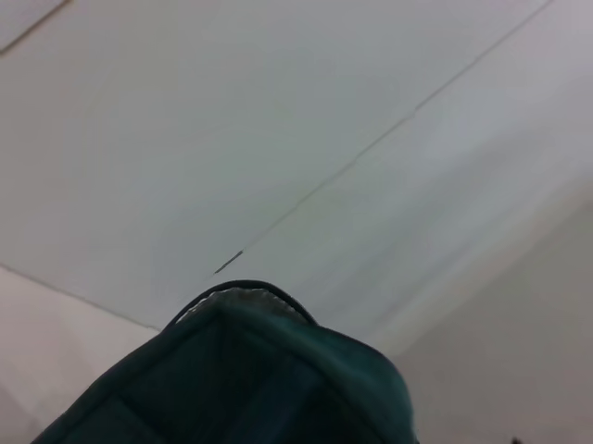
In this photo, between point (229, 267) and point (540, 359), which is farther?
point (540, 359)

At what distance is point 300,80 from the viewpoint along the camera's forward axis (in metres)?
0.506

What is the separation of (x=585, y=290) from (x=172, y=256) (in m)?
1.351

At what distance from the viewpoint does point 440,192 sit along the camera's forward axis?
0.905m

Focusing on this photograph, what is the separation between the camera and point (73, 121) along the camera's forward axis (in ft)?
1.305

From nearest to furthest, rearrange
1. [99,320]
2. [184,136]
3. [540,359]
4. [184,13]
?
1. [184,13]
2. [184,136]
3. [99,320]
4. [540,359]

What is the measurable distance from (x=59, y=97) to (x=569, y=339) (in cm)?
151.7

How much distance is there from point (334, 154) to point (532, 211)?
0.860m

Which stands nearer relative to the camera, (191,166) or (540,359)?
(191,166)

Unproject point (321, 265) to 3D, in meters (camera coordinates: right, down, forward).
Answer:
(0.047, 0.060, 0.830)

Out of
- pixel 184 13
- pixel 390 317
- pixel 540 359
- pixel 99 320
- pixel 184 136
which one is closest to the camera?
pixel 184 13

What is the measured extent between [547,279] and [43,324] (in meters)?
1.454

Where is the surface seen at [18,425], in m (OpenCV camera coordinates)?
(-0.168, 0.125, 0.353)

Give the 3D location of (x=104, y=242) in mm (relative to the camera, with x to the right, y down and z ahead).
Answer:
(-167, 16, 510)

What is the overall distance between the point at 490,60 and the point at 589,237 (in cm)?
111.0

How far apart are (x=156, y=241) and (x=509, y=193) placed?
804mm

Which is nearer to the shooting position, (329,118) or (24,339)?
(24,339)

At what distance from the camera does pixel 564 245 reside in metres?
1.607

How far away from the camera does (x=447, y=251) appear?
114.9cm

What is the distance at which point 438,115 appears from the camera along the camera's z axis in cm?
71.2

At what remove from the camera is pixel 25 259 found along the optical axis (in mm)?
469

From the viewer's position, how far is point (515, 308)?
1.587 meters

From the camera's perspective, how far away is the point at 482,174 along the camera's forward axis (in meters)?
0.956
